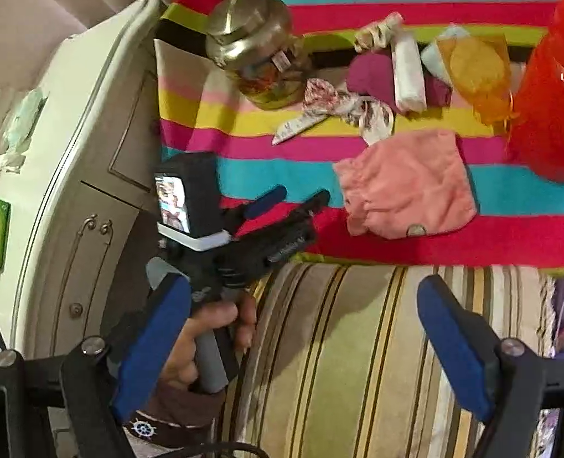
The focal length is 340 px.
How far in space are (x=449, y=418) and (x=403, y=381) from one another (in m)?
0.058

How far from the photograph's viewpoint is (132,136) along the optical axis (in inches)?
21.50

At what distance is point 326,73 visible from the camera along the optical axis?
51.2 cm

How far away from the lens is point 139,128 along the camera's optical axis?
22.01 inches

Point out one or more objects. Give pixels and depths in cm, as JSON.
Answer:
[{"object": "striped cushion", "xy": [355, 370], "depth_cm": 29.8}]

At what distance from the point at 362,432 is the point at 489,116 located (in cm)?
37.6

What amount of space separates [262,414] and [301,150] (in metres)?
0.359

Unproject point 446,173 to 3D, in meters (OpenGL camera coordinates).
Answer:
(0.197, 0.064, -0.372)

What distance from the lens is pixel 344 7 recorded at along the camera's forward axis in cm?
52.2

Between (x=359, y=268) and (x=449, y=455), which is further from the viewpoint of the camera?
(x=359, y=268)

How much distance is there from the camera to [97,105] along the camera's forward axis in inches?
17.60

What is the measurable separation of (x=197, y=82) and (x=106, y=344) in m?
0.553

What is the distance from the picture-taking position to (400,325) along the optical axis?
0.999ft

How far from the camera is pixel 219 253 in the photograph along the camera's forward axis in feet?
0.812

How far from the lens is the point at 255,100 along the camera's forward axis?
521 mm

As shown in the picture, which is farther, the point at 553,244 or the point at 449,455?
the point at 553,244

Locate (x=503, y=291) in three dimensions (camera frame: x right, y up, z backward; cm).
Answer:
(22.0, -7.0, -28.6)

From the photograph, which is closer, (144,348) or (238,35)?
(144,348)
